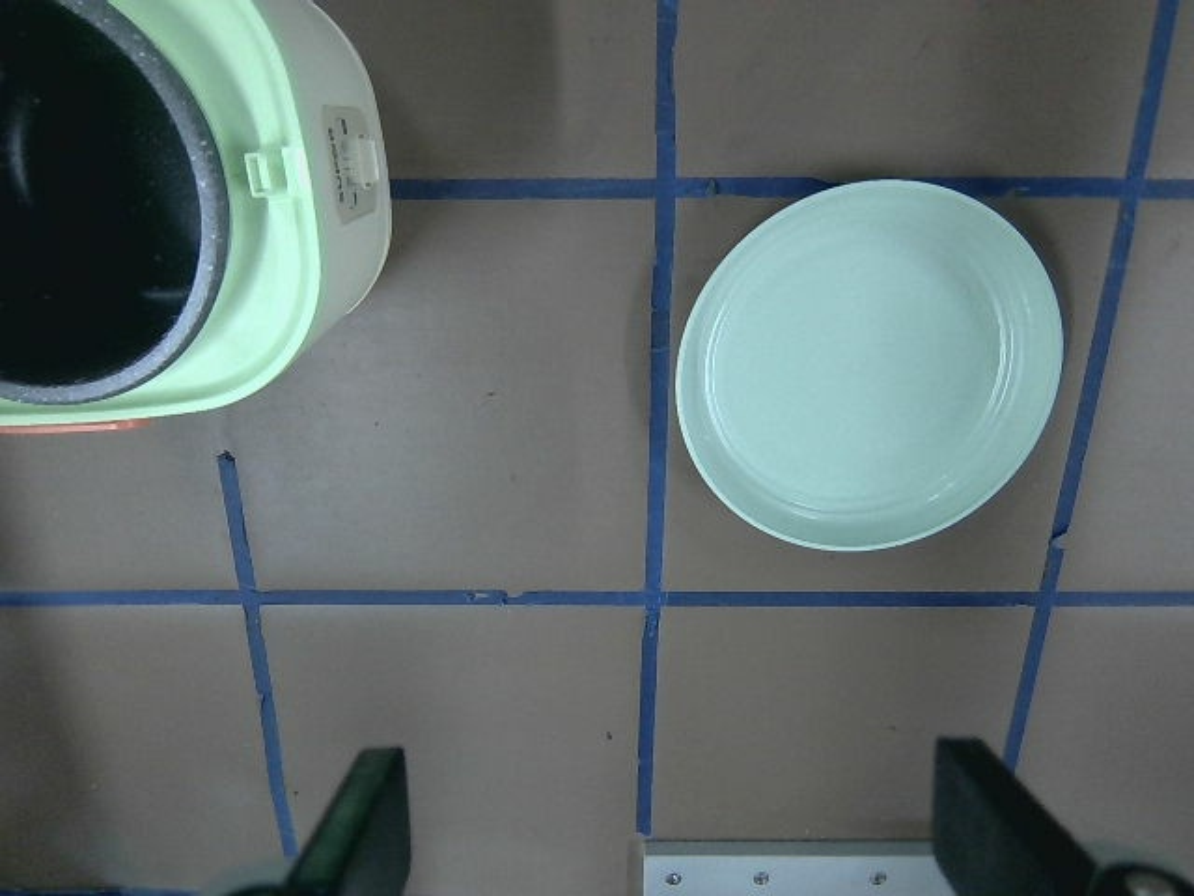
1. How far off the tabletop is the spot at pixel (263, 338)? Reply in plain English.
Relative to the tabletop, the height of the spot at pixel (263, 338) is 16.1 centimeters.
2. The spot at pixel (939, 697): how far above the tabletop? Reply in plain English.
Relative to the tabletop, the height of the spot at pixel (939, 697) is 0.0 centimeters.
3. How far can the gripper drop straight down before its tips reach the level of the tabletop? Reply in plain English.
The tool tip's height over the tabletop is 32.9 centimeters.
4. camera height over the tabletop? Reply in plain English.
The lens's height over the tabletop is 45.7 centimeters.
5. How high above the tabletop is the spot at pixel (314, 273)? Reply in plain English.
Relative to the tabletop, the height of the spot at pixel (314, 273) is 16.1 centimeters.
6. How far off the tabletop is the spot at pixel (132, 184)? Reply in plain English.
The spot at pixel (132, 184) is 6.7 centimeters above the tabletop.
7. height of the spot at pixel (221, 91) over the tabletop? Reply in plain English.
Relative to the tabletop, the height of the spot at pixel (221, 91) is 17.0 centimeters.
